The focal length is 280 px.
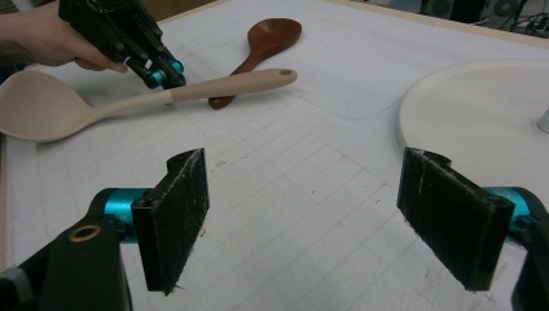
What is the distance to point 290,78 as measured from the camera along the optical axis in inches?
11.30

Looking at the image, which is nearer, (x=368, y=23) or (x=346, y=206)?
(x=346, y=206)

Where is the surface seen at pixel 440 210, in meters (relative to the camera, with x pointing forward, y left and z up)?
(0.080, -0.047, -0.016)

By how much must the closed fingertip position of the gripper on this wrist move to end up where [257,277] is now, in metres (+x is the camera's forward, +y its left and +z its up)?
(0.054, 0.019, -0.066)

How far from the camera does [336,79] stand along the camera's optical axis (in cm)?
31.0

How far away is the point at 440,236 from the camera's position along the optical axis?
0.08m

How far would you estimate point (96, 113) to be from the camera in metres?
0.31

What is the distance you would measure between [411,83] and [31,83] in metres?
0.40

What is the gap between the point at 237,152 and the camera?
24.7 cm

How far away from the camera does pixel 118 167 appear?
0.25 m

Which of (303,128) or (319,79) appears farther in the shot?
(319,79)

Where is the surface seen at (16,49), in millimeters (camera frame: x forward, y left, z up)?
(291, 269, 109)

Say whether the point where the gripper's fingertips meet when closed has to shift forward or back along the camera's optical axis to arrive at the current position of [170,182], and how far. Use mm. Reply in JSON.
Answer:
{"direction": "back", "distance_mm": 34}

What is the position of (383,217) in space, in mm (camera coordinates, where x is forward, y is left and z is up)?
(183, -71, -41)

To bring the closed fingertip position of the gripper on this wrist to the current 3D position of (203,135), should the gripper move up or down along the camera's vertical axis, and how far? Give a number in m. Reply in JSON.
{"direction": "up", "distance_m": 0.025}

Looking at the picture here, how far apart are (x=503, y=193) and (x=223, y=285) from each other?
0.15 metres

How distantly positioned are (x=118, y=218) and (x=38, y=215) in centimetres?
21.9

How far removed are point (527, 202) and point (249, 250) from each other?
14.4 centimetres

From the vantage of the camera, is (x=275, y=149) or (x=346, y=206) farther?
(x=275, y=149)

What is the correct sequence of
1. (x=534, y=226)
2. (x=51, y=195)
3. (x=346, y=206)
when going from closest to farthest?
(x=534, y=226) < (x=346, y=206) < (x=51, y=195)

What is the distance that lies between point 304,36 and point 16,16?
32.7cm

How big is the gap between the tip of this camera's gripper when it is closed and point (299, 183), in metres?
0.10

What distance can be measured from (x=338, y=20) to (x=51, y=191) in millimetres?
423

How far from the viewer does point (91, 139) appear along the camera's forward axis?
29.3cm

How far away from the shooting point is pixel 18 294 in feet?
0.19

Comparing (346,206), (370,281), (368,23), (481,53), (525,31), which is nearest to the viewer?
(370,281)

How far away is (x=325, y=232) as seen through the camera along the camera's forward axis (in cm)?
18.1
